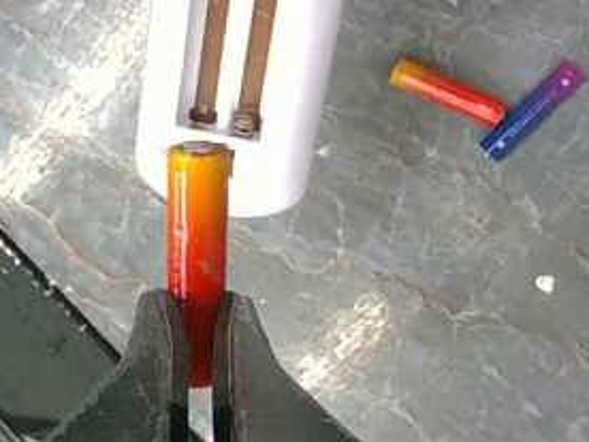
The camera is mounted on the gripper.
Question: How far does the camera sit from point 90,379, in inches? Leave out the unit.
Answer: 14.2

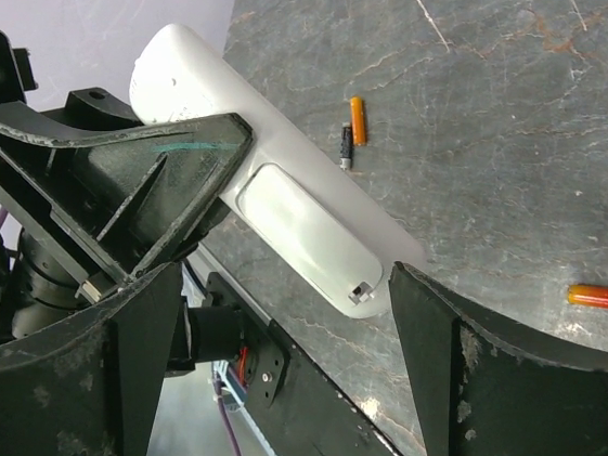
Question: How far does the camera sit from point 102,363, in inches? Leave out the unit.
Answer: 3.4

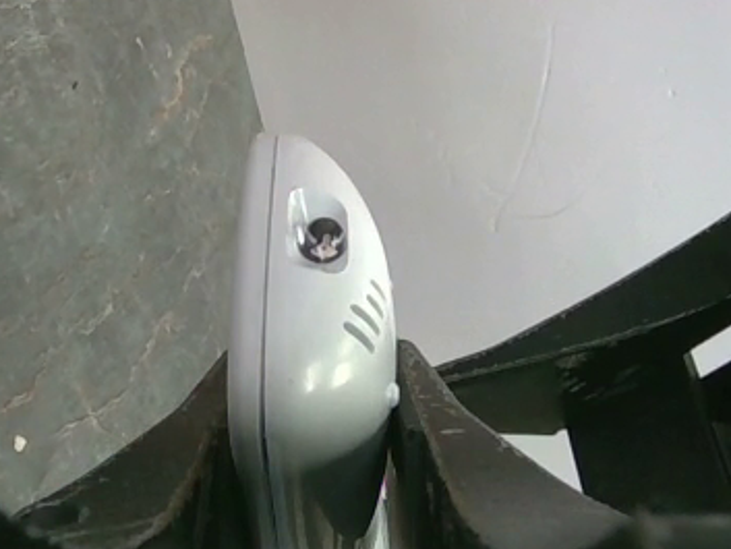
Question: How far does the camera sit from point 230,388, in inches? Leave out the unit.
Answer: 3.8

